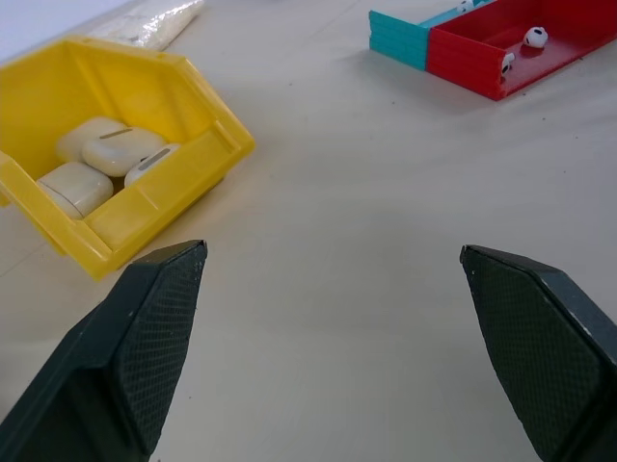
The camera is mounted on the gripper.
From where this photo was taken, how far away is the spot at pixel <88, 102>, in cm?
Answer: 32.5 cm.
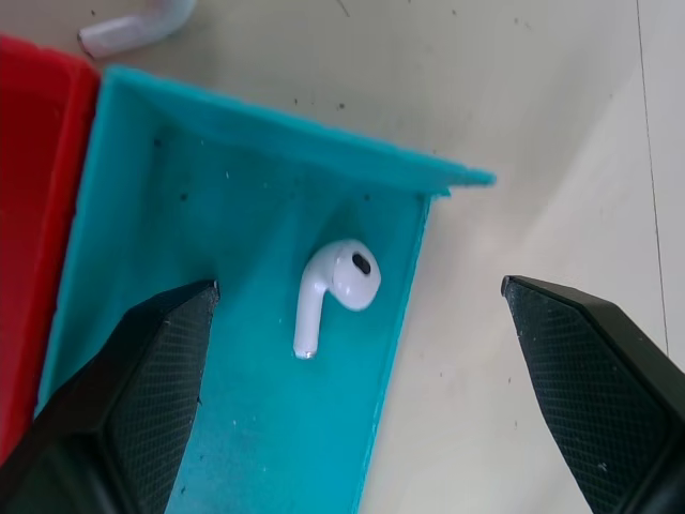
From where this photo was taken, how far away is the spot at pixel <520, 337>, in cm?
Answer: 9.6 cm.
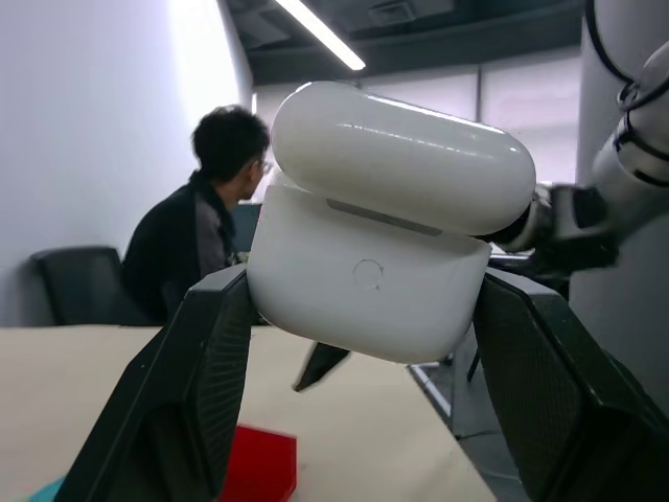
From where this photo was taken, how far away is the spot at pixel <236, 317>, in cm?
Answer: 8.5 cm.
